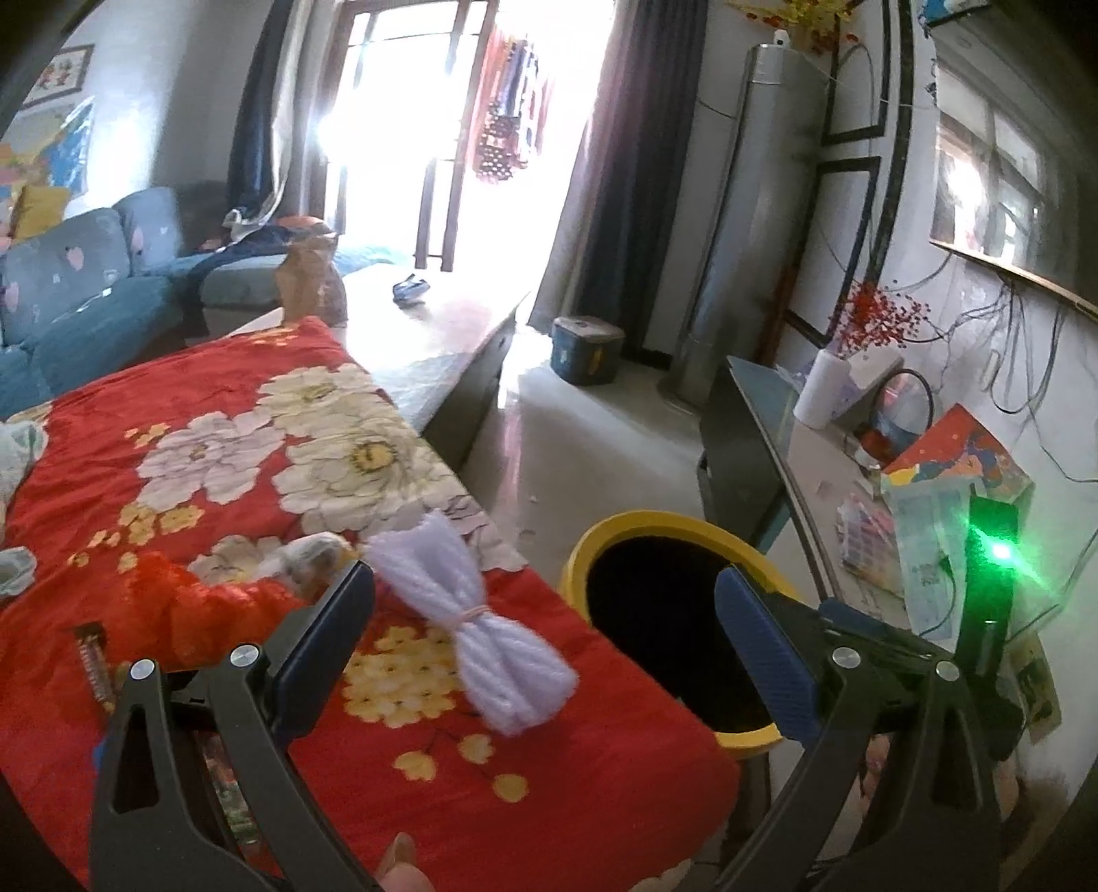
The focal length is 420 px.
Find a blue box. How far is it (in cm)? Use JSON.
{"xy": [587, 350], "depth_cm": 180.7}
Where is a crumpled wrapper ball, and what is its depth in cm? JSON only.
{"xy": [309, 556], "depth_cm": 21.9}
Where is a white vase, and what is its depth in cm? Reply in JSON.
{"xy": [824, 392], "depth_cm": 89.2}
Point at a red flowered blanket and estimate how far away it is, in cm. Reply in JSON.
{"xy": [206, 412], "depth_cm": 35.9}
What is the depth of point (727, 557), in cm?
43.6
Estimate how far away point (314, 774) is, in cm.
14.1
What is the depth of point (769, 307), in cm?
163.1
